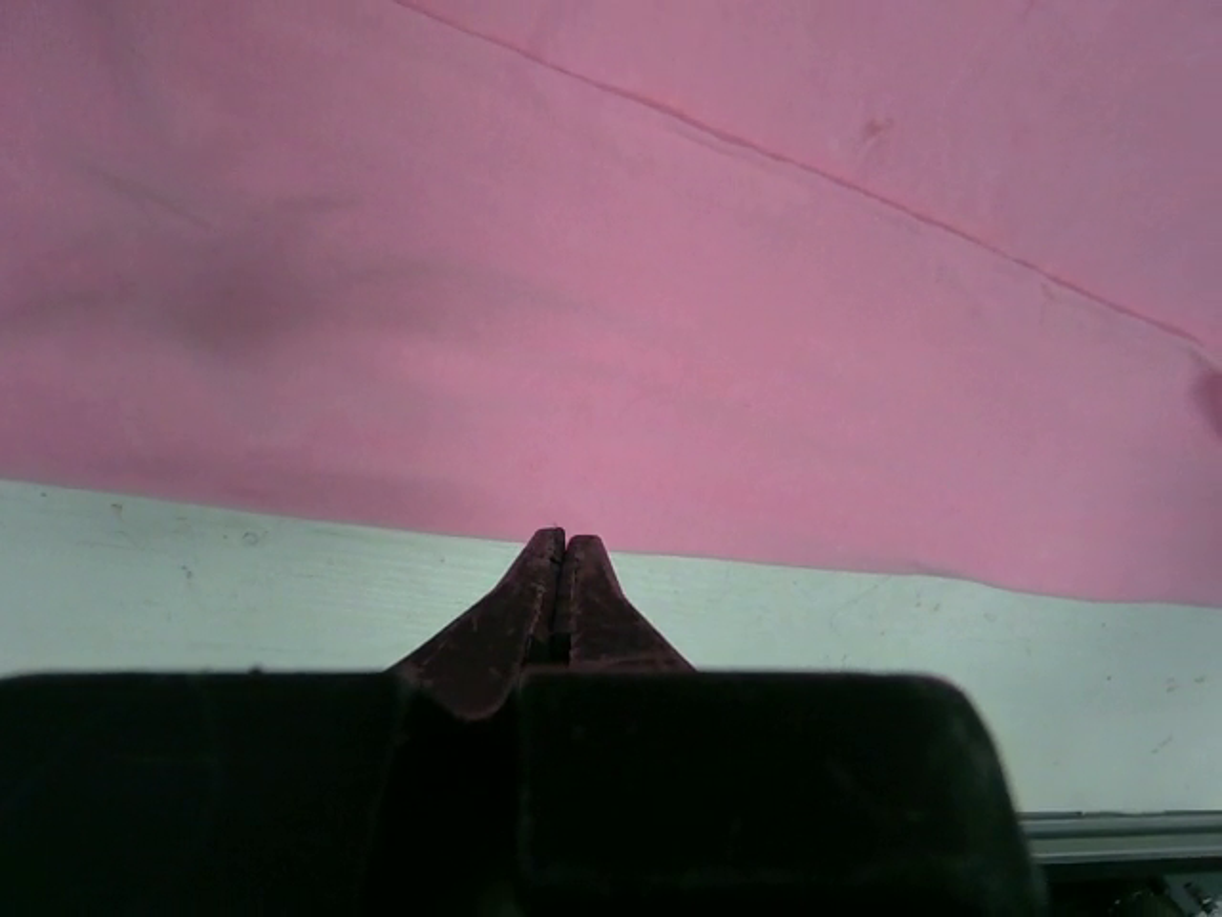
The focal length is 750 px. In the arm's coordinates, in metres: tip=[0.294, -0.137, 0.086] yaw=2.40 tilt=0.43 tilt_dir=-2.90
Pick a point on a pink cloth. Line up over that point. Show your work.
Pink cloth: pixel (791, 281)
Going straight down, the gripper lands at: (516, 399)
Offset right in the image ≈ 0.078 m
Offset up in the image ≈ 0.028 m
Image right, in the arm's axes = (cos(yaw), sin(yaw)) = (cos(2.40), sin(2.40)) = (-0.737, 0.675)
Image up, in the arm's axes = (-sin(yaw), cos(yaw)) = (-0.675, -0.737)
Move = offset right * image right + offset up * image up = 0.078 * (-0.737, 0.675) + 0.028 * (-0.675, -0.737) = (-0.076, 0.032) m
New position = tip + move = (0.294, -0.137) + (-0.076, 0.032) = (0.218, -0.105) m
Distance to move = sqrt((-0.076)^2 + 0.032^2) = 0.082 m
Lined up to begin with (within 0.02 m)? 0.082 >= 0.02, so no
